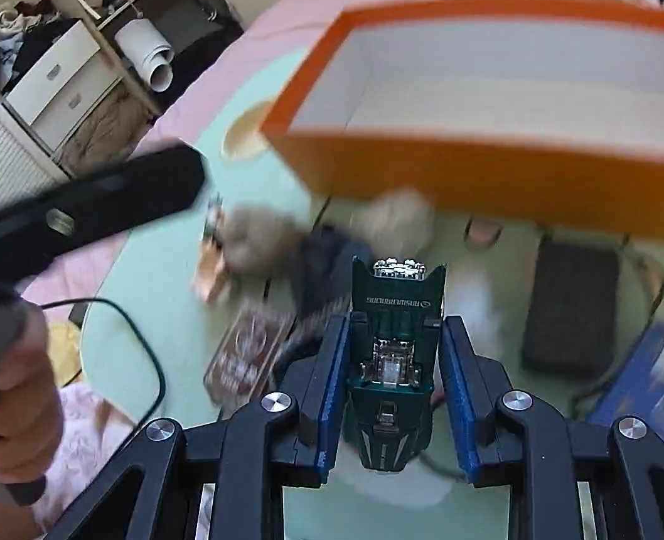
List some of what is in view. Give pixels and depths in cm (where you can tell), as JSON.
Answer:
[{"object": "open orange box", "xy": [511, 176]}, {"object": "green toy car", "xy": [391, 363], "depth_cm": 11.1}]

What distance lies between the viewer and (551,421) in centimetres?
6.5

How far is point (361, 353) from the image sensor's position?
113 millimetres

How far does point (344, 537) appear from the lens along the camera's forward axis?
0.180 metres

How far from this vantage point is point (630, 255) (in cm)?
15.7

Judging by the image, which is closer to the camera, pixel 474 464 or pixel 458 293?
pixel 474 464

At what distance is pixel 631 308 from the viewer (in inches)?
5.74

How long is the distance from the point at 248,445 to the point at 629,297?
0.593 feet

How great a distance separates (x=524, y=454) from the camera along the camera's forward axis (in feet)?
0.199

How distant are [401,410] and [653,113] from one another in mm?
252

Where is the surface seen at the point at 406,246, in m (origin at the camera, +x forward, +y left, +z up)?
(0.220, -0.043, 0.013)

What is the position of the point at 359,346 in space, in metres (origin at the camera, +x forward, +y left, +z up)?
(0.113, -0.008, -0.023)

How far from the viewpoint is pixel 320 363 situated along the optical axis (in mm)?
96

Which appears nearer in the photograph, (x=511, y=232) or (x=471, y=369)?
(x=471, y=369)

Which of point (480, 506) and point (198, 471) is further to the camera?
point (480, 506)

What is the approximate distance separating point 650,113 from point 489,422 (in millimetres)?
251

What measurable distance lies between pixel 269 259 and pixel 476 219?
0.140 m

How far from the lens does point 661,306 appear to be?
135 millimetres
